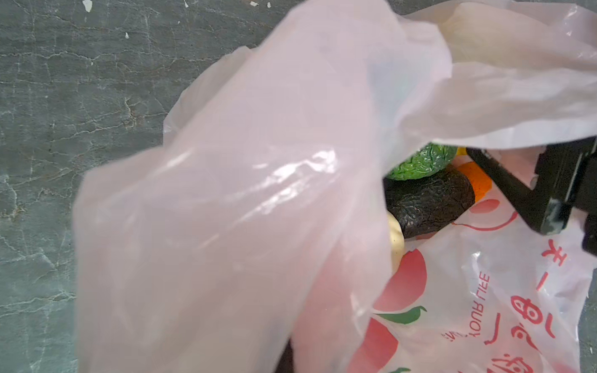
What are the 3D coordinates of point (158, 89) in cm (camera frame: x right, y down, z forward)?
(-11.0, -7.3, 21.7)

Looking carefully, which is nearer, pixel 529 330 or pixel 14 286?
pixel 529 330

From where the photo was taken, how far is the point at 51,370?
19.5 cm

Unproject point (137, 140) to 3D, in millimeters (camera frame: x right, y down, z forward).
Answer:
(-121, -33, 212)

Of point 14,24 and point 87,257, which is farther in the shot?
point 14,24

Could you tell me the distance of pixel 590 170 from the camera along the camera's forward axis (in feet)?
0.45

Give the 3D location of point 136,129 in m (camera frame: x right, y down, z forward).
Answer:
(-0.123, -0.041, 0.212)

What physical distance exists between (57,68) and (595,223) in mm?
337

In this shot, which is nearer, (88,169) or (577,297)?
(577,297)

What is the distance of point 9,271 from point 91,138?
0.09 m

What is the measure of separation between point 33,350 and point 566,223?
0.33 metres

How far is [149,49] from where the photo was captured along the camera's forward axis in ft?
0.71

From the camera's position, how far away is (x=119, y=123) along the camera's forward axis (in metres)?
0.21

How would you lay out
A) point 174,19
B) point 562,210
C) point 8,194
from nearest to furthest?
point 562,210, point 8,194, point 174,19

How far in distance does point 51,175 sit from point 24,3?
119mm

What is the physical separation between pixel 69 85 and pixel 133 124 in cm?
4.9

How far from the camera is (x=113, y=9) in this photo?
0.21 m

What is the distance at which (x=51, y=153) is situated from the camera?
0.642 ft

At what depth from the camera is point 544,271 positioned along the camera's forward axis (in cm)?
17.2

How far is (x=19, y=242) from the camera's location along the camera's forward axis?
0.19 metres

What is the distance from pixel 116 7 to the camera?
0.21m

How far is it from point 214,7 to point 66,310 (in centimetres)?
23.8

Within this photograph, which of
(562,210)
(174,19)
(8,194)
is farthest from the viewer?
(174,19)
